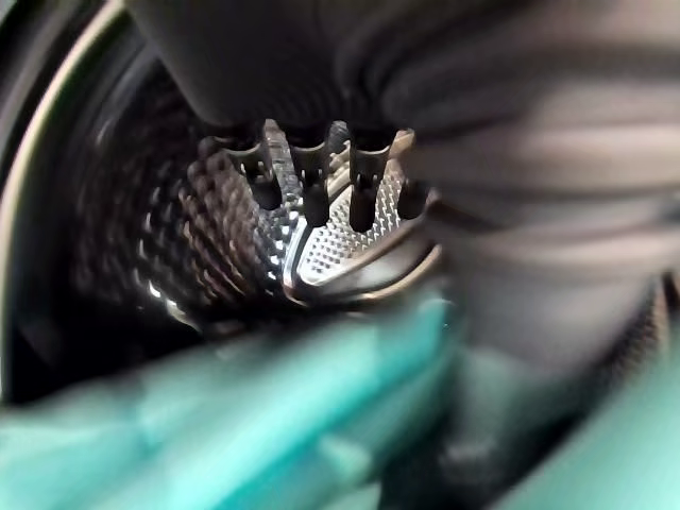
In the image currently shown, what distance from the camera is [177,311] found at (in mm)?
97

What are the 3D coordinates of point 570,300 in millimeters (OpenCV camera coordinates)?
(41, 5, 61)

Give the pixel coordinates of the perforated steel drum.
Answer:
[343, 251]

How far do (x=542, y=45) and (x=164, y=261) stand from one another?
0.09 m

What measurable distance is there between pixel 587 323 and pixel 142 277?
106 millimetres

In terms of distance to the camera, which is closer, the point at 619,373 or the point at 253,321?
the point at 619,373

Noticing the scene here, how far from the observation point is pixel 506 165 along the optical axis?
5.1cm

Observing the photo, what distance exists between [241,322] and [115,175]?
0.05 meters

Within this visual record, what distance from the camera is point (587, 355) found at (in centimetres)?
6.6

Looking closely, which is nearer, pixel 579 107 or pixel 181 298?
pixel 579 107

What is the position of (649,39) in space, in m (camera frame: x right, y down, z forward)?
(0.035, -0.027, 0.038)

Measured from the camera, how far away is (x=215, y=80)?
0.06 meters

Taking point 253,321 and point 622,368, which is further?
point 253,321

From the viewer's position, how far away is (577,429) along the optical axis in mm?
63

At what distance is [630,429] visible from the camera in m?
0.07

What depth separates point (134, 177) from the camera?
8.1cm

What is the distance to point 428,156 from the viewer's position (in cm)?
6.1

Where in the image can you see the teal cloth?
[244,426]
